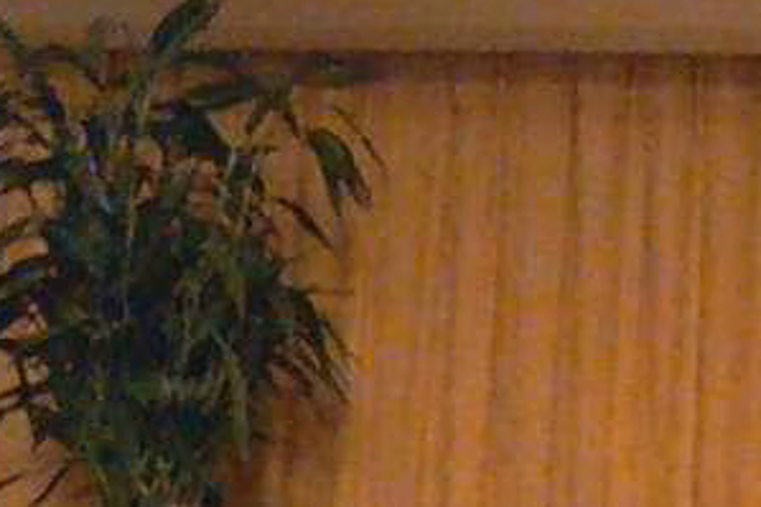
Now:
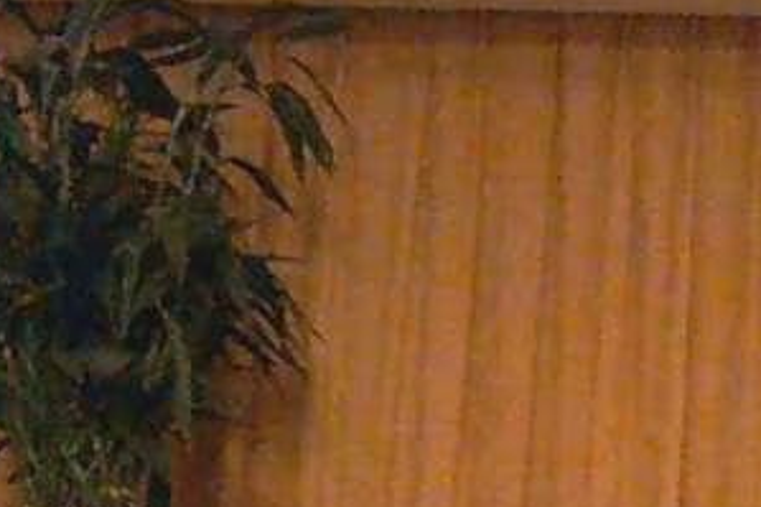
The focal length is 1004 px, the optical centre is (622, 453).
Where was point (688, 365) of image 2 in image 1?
[698, 383]
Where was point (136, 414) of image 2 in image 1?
[196, 435]
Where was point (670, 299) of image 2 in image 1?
[681, 321]
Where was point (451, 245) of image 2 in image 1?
[475, 273]
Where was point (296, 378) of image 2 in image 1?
[335, 399]
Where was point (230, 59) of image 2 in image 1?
[275, 108]
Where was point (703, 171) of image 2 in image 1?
[711, 201]
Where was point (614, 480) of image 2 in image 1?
[630, 491]
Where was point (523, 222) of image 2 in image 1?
[542, 250]
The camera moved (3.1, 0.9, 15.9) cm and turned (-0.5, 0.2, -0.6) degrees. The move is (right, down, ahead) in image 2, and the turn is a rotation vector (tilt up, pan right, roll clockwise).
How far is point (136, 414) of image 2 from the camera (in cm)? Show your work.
Same point in image 1: (196, 435)
Lens distortion: small
With the camera's turn undone = (196, 435) rotated by (0.5, -0.2, 0.6) degrees = (192, 422)
Shift in x = 192 - 136 = 56 px
Pixels from centre = 192 - 622 = -430 px
Depth = (focal length · move right - pixels from centre · move ahead) / shift = (1004 · 3.1 - (-430) · 15.9) / 56 = (3112.4 - (-6837)) / 56 = 9949.4 / 56 = 177.7 cm
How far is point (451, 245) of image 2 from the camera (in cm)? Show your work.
Same point in image 1: (475, 273)
Lens distortion: small
With the camera's turn undone = (475, 273) rotated by (0.5, -0.2, 0.6) degrees = (473, 262)
Shift in x = 473 - 451 = 22 px
Pixels from centre = 473 - 622 = -149 px
Depth = (focal length · move right - pixels from centre · move ahead) / shift = (1004 · 3.1 - (-149) · 15.9) / 22 = (3112.4 - (-2369.1)) / 22 = 5481.5 / 22 = 249.2 cm
